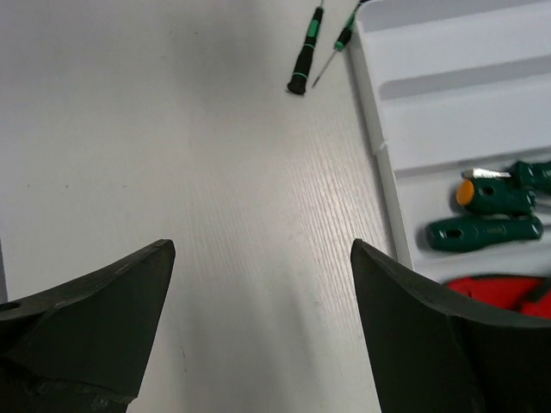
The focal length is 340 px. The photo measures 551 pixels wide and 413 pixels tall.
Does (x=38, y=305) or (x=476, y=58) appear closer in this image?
(x=38, y=305)

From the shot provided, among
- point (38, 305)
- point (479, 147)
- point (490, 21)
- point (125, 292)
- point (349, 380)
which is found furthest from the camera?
point (490, 21)

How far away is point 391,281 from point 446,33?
341 millimetres

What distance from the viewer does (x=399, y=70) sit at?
335 millimetres

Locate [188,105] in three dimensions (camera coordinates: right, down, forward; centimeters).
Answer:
(-9.0, -11.0, 34.7)

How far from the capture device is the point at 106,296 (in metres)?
0.091

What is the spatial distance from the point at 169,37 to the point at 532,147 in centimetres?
38.2

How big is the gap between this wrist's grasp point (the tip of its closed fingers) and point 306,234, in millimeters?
170

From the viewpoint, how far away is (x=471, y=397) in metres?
0.065

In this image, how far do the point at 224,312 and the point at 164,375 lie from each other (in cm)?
7.8

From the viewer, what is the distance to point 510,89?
12.72 inches

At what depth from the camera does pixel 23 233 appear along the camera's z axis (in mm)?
335

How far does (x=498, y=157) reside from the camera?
31.0cm

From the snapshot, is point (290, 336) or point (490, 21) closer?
point (290, 336)

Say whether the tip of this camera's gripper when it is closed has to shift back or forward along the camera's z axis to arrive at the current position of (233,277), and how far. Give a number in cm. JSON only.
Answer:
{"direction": "forward", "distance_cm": 16.4}

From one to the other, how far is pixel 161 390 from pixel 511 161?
0.384m

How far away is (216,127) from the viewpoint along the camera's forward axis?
341 mm

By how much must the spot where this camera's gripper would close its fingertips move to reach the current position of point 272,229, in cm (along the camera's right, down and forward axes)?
(0.3, 0.0, 17.0)

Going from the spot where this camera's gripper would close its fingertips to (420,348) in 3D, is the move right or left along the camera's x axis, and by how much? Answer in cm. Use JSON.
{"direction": "right", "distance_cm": 4.1}

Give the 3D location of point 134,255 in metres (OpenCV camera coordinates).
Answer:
(-0.050, 0.016, 0.119)

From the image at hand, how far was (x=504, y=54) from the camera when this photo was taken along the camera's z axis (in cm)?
33.1

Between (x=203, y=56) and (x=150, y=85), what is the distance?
64 millimetres

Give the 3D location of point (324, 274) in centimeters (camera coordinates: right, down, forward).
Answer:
(4.4, 5.7, 30.9)

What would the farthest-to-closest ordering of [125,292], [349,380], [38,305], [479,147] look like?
[479,147] → [349,380] → [125,292] → [38,305]

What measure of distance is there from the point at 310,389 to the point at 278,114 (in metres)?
0.259

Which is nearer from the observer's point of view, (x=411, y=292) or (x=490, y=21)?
(x=411, y=292)

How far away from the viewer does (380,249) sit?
30.9 centimetres
